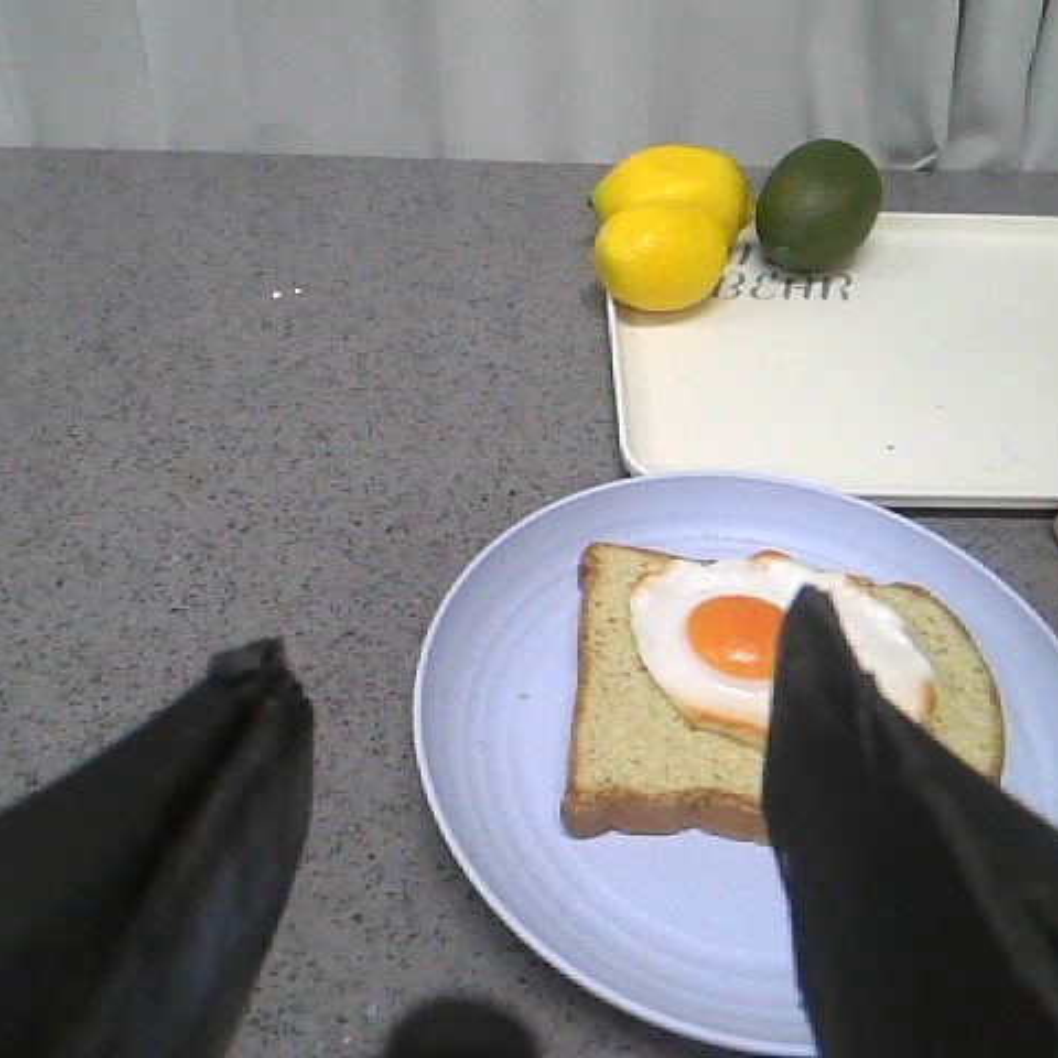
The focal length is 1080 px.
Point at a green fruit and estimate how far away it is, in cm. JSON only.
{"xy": [816, 208], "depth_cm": 59.1}
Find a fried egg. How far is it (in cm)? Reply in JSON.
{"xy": [704, 618], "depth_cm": 37.0}
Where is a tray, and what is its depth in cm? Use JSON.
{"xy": [992, 362], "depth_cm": 56.3}
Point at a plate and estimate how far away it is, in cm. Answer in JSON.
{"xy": [671, 926], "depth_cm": 32.0}
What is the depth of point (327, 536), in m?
0.447
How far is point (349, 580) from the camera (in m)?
0.428
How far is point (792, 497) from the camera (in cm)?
43.5
